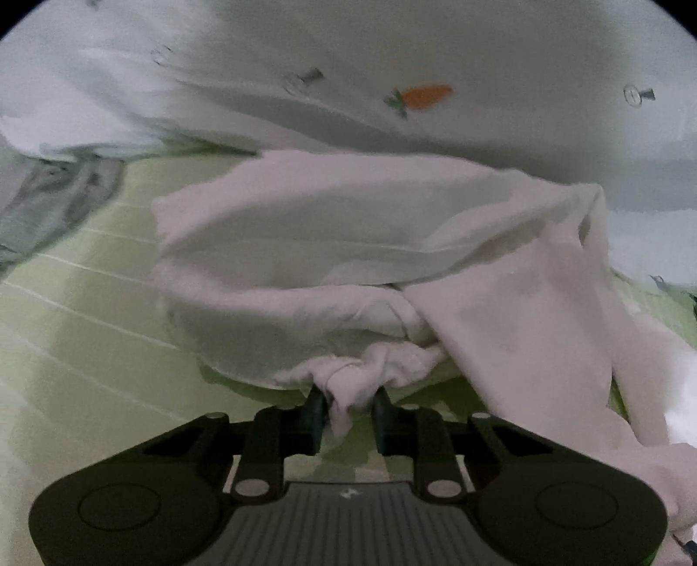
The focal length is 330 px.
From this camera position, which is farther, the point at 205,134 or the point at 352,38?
the point at 205,134

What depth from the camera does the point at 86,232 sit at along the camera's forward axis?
0.214 m

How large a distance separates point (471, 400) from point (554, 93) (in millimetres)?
337

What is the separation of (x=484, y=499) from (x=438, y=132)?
0.358 m

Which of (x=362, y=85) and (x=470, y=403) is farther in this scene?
(x=362, y=85)

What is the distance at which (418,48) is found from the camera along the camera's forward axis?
24.0cm

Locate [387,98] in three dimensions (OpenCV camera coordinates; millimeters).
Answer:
(41, -229, 292)

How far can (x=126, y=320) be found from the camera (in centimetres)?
17.6

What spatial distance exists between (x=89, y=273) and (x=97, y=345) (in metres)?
0.071

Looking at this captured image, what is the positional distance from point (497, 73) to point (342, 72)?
6.48 inches

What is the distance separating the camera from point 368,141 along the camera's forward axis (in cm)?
32.8

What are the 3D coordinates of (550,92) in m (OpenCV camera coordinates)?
(0.220, -0.241, 0.241)

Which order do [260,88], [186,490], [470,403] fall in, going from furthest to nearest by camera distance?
[260,88] → [470,403] → [186,490]

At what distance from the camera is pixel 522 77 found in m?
0.238

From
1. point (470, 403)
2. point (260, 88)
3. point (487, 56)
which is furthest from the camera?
point (260, 88)

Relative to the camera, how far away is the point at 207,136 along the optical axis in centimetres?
31.8

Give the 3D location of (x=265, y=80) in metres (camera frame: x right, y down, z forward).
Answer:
(-0.096, -0.263, 0.290)

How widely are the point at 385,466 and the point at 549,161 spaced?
38.0 cm

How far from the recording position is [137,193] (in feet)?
0.816

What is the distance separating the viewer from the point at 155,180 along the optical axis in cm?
26.1

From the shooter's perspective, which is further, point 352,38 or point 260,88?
point 260,88

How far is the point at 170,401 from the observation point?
154 millimetres

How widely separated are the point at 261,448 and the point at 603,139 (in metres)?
0.453
